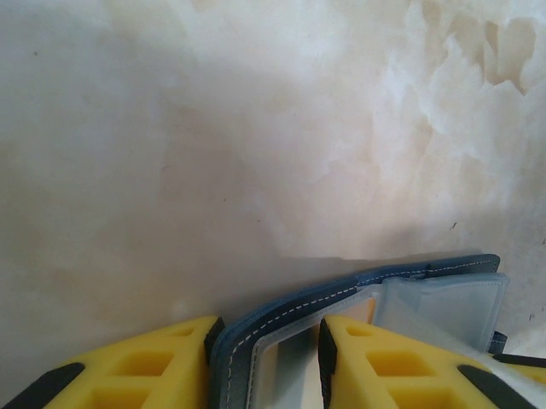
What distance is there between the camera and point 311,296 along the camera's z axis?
0.094 metres

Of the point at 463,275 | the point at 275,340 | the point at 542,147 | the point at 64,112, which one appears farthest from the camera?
the point at 542,147

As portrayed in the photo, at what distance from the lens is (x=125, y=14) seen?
0.212ft

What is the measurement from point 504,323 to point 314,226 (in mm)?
171

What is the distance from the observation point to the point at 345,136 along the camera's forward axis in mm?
100

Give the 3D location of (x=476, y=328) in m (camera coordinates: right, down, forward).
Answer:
(0.091, 0.053, 0.144)

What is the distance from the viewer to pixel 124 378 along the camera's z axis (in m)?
0.058

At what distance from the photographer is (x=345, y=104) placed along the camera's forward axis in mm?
97

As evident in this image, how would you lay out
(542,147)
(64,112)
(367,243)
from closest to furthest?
(64,112) → (367,243) → (542,147)

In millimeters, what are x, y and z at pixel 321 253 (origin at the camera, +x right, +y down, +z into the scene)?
(17, 15, 107)

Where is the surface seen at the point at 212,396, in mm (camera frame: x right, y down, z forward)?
(-13, 44, 77)

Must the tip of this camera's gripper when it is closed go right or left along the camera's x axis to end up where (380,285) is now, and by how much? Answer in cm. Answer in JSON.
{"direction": "right", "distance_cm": 3.9}

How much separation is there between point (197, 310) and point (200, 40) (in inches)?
2.59

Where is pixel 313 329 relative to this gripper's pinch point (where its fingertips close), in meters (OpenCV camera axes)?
(0.012, 0.000, 0.001)

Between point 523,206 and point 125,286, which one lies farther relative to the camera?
point 523,206

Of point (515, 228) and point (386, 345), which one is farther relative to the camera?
point (515, 228)

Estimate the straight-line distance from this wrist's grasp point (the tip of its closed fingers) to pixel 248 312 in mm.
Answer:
8

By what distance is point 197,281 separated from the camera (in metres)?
0.086

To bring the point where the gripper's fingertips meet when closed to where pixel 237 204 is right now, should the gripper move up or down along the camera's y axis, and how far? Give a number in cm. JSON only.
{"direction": "up", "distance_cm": 3.5}

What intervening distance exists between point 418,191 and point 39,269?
0.390 feet

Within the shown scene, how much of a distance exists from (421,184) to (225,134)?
8.1 centimetres

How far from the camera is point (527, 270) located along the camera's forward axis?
196mm

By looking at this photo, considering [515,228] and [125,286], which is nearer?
[125,286]

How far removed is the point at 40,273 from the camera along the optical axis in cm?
6.8

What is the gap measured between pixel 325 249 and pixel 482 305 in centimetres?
8.6

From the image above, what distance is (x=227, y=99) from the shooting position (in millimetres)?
79
